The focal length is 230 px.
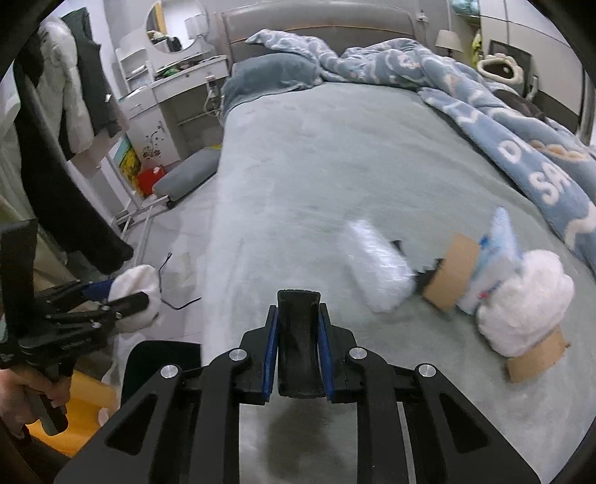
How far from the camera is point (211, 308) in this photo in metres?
0.185

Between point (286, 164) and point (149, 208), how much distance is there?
3.679ft

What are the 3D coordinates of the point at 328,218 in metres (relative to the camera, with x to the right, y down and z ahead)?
(0.028, -0.029, 0.207)

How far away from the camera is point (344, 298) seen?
0.499 feet

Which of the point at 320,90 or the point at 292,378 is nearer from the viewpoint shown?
the point at 292,378

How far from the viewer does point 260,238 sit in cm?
21.0

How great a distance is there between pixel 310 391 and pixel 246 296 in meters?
0.103

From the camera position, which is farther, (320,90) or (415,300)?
(320,90)

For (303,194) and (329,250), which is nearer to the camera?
(329,250)

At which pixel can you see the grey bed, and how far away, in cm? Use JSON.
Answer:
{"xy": [335, 156], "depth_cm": 28.4}

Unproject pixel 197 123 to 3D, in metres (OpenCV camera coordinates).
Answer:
(-0.732, -0.930, 1.375)

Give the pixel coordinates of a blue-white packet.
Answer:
(495, 257)

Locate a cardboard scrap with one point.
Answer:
(538, 359)

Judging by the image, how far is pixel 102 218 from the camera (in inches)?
14.83

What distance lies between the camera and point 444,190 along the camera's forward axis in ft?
0.693

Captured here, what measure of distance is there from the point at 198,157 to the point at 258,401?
4.660 feet

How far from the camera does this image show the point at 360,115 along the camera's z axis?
1.289 ft

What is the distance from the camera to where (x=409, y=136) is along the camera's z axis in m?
0.310

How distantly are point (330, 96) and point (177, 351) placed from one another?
2.303 feet

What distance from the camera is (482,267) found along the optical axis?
0.098 metres

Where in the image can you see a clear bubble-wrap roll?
(376,261)

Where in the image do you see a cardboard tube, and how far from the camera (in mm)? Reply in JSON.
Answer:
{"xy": [449, 276], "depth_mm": 113}

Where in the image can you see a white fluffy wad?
[525, 305]
